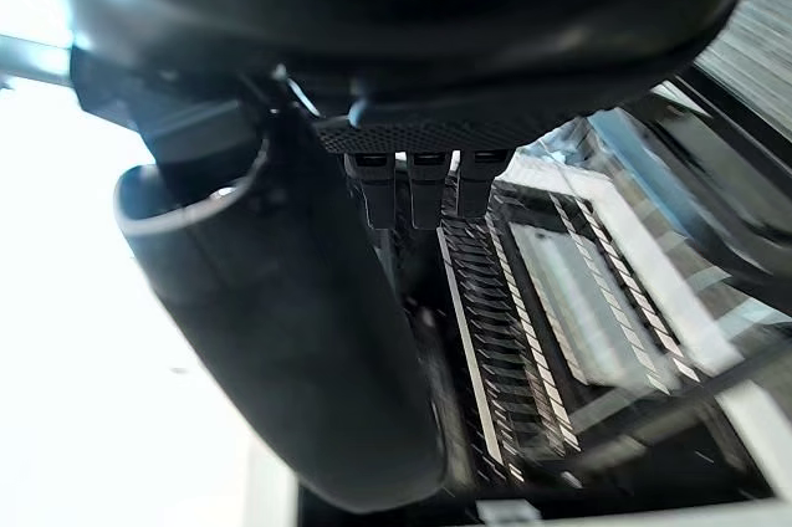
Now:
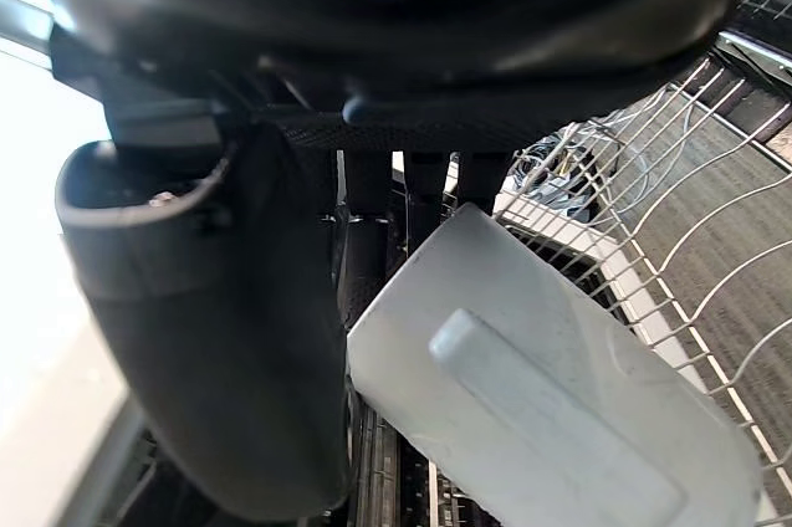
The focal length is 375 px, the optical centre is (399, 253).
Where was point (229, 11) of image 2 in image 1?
on the gripper
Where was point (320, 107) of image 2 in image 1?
on the gripper
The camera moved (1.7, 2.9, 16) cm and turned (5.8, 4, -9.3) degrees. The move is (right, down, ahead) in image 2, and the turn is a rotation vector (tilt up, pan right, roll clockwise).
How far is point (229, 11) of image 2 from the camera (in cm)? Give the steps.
In image 1: it moves with the camera, so can't triangulate
Depth by eye ≈ 4.6 cm
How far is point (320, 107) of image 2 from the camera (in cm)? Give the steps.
In image 1: it moves with the camera, so can't triangulate
Depth by eye ≈ 6.0 cm
